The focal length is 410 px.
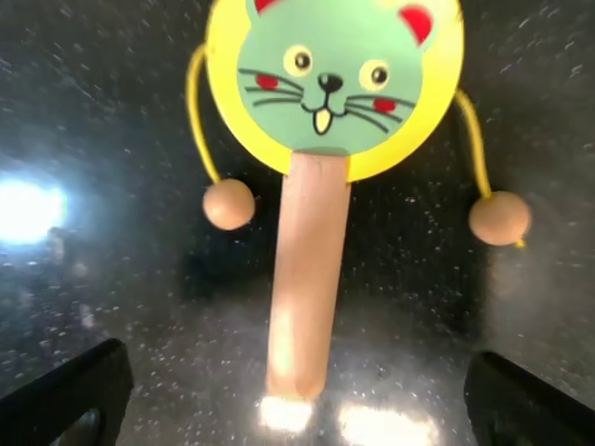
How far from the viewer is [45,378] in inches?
2.99

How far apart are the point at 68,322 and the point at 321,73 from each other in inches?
3.73

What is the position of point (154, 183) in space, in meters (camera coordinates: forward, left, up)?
(0.097, 0.034, 0.009)

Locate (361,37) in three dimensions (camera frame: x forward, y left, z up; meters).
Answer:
(0.069, -0.011, 0.032)

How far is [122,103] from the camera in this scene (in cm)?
9.2

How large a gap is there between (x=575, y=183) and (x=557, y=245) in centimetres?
1.5

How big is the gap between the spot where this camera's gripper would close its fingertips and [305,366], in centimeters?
1.1

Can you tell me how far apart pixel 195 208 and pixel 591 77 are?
0.090m

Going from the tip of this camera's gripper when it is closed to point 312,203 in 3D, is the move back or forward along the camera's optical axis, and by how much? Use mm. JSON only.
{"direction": "back", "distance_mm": 21}

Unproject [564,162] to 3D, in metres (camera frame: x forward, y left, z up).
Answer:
(0.087, -0.058, 0.013)

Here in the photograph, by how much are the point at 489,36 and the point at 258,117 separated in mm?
49

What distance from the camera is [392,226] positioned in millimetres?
94

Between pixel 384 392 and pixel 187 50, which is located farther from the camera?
pixel 384 392

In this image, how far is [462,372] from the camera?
104mm

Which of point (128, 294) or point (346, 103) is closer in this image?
point (346, 103)

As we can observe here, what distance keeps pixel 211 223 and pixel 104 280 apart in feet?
0.111

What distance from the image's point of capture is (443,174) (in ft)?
0.293

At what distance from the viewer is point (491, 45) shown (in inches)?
3.19

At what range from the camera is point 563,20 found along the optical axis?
0.258 ft

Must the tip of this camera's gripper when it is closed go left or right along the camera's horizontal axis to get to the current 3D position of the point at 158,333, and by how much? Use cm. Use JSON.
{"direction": "left", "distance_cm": 3.9}

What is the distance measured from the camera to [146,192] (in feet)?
0.321

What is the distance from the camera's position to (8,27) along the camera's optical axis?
0.089m

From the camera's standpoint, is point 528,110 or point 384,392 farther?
point 384,392

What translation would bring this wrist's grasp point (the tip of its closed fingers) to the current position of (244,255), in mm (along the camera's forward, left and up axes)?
(1, 15, 23)
